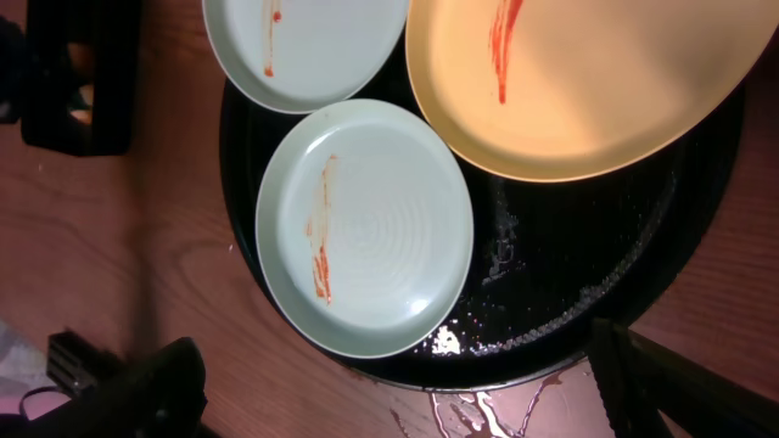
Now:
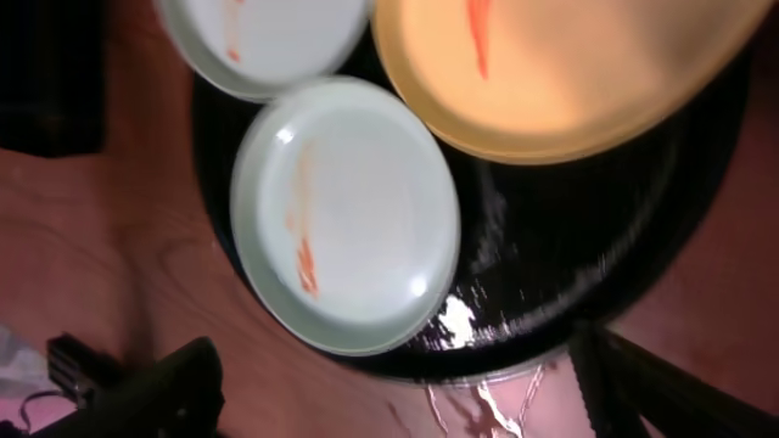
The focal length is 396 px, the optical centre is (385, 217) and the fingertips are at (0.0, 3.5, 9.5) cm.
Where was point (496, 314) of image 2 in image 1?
[503, 329]
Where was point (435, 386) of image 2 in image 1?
[439, 394]
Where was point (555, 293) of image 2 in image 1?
[561, 310]
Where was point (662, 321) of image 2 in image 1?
[662, 336]
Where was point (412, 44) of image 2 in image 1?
[438, 71]
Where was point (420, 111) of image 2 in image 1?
[442, 131]
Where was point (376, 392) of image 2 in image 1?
[382, 398]
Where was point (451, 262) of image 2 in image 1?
[463, 275]
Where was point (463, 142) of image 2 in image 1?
[481, 164]
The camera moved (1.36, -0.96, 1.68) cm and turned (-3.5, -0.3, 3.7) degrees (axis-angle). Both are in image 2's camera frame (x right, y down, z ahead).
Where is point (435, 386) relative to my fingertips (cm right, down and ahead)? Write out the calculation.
In image 1: (439, 394)
Lens distortion: small
Without the rotation = (439, 394) rotated by (3.5, 0.3, -3.7) degrees = (450, 362)
Parallax in y = 362 - 386 = -24 px
Pixels from centre = 362 - 217 = 145 px
Depth = (focal length × move down - pixels from centre × move ahead) / parallax = (396 × (-0.96) - 145 × 1.68) / (-24) = (-380.16 - 243.6) / (-24) = -623.76 / (-24) = 26.0 cm
Right of the camera = (x - centre x) × depth / focal length = (435 - 385) × 26.0 / 396 = 3.3 cm
Down from the camera = (y - centre y) × depth / focal length = (386 - 217) × 26.0 / 396 = 11.1 cm
Offset = (right, down, depth) - fingertips = (3.3, 11.1, 26.0) - (0.0, 3.5, 9.5) = (3.3, 7.6, 16.5) cm
If I closed now, would that point be between the fingertips? no
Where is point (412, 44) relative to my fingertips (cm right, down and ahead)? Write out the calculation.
In image 1: (438, 71)
Lens distortion: small
Without the rotation = (438, 71) rotated by (3.5, 0.3, -3.7) degrees = (431, 39)
Parallax in x = 431 - 412 = 19 px
Pixels from centre = 431 - 385 = 46 px
Depth = (focal length × move right - pixels from centre × move ahead) / parallax = (396 × 1.36 - 46 × 1.68) / 19 = (538.56 - 77.28) / 19 = 461.28 / 19 = 24.3 cm
Right of the camera = (x - centre x) × depth / focal length = (412 - 385) × 24.3 / 396 = 1.7 cm
Down from the camera = (y - centre y) × depth / focal length = (44 - 217) × 24.3 / 396 = -10.6 cm
Offset = (right, down, depth) - fingertips = (1.7, -10.6, 24.3) - (0.0, 3.5, 9.5) = (1.7, -14.1, 14.8) cm
If I closed now, would that point be between the fingertips? no
